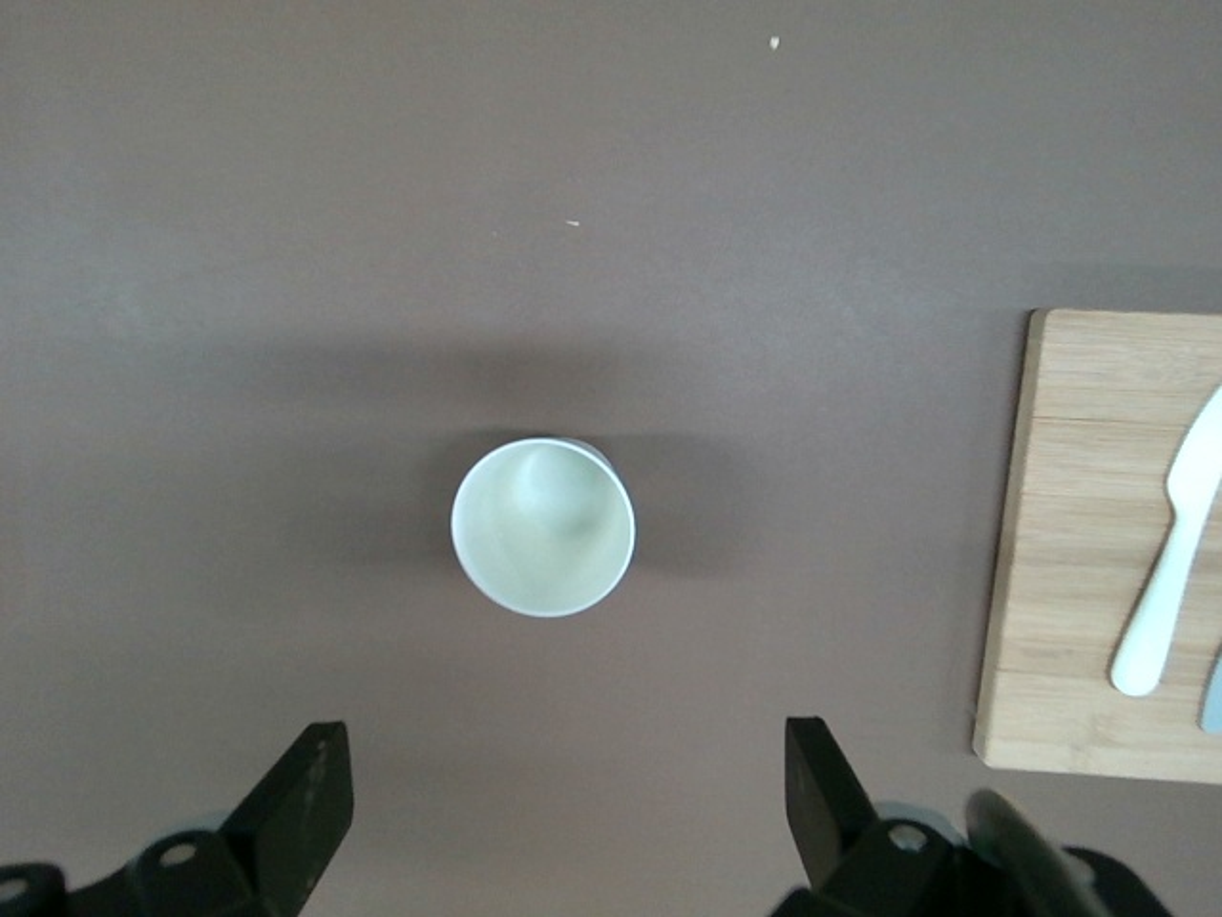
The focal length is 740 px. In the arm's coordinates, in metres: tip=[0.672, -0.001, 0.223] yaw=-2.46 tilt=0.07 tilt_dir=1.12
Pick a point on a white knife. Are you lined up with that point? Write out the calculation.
White knife: at (1194, 476)
Spot straight below the gripper: (611, 538)
Error right in the image ≈ 0.280 m
Error up in the image ≈ 0.020 m
Image right, in the arm's axes = (cos(yaw), sin(yaw)) = (cos(-2.46), sin(-2.46)) = (-0.777, -0.630)
Image up, in the arm's axes = (-sin(yaw), cos(yaw)) = (0.630, -0.777)
Move = error right × image right + error up × image up = 0.280 × (-0.777, -0.630) + 0.020 × (0.630, -0.777) = (-0.205, -0.192) m
Goal = tip + move = (0.672, -0.001) + (-0.205, -0.192) = (0.467, -0.193) m
Length of the move = √((-0.205)² + (-0.192)²) = 0.281 m
Lined up (within 0.02 m)? 0.281 ≥ 0.02, so no
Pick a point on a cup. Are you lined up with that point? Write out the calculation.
Cup: at (541, 520)
Spot straight below the gripper: (611, 538)
Error right in the image ≈ -0.040 m
Error up in the image ≈ -0.003 m
Image right, in the arm's axes = (cos(yaw), sin(yaw)) = (cos(-2.46), sin(-2.46)) = (-0.777, -0.630)
Image up, in the arm's axes = (-sin(yaw), cos(yaw)) = (0.630, -0.777)
Move = error right × image right + error up × image up = -0.040 × (-0.777, -0.630) + (-0.003) × (0.630, -0.777) = (0.029, 0.028) m
Goal = tip + move = (0.672, -0.001) + (0.029, 0.028) = (0.701, 0.027) m
Length of the move = √(0.029² + 0.028²) = 0.040 m
Lined up (within 0.02 m)? 0.040 ≥ 0.02, so no
